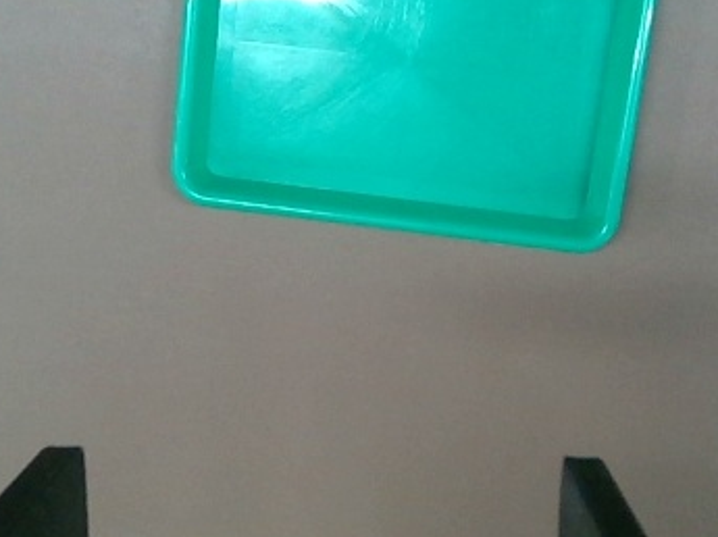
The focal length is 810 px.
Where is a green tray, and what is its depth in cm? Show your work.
Pixel: (417, 53)
Opposite edges: (187, 30), (642, 80)
Size in the image = √((642 − 187)² + (80 − 30)²) = 458 px
True size ≈ 33.5 cm
Distance = focal length × true size ÷ size in the image = 810 × 33.5 ÷ 458 = 59.2 cm
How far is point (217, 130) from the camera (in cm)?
62.6
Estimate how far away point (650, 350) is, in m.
0.64
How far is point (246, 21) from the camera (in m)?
0.61
